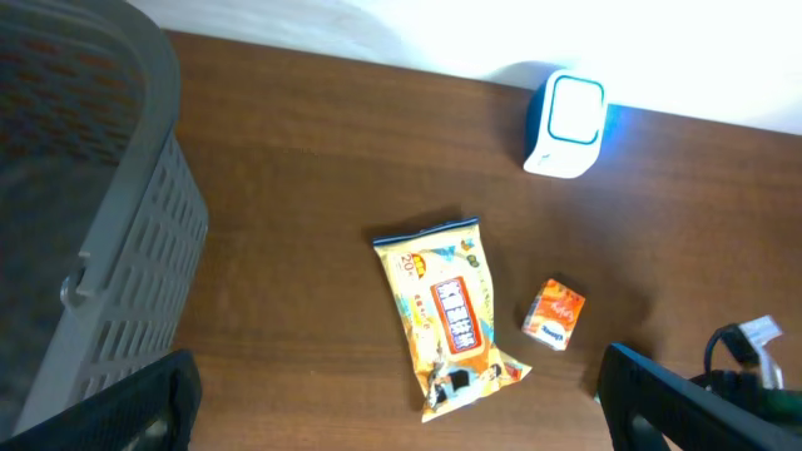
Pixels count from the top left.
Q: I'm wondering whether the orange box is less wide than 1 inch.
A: no
